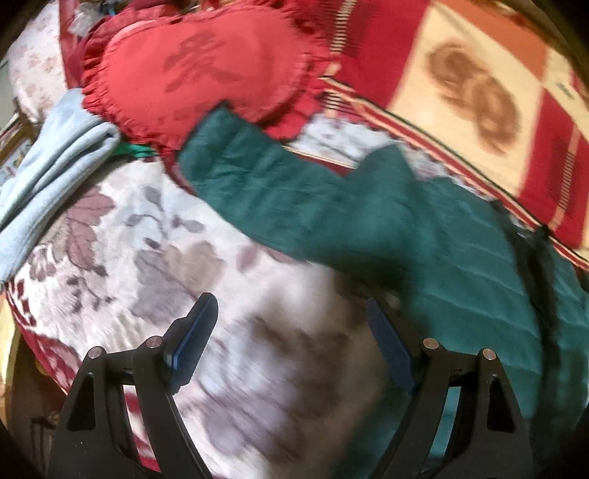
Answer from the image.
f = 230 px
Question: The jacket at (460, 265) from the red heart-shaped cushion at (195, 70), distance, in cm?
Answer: Best guess: 48.3 centimeters.

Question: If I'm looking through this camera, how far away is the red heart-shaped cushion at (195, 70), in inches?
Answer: It's about 10.9 inches away.

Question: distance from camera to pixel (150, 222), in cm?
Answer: Depth: 30.5 centimeters.

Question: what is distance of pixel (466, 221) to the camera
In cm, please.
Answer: 27.0 centimeters from the camera.

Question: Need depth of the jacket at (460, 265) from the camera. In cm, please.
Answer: The jacket at (460, 265) sits about 21.8 centimeters away.

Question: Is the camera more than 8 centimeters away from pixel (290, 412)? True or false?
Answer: true

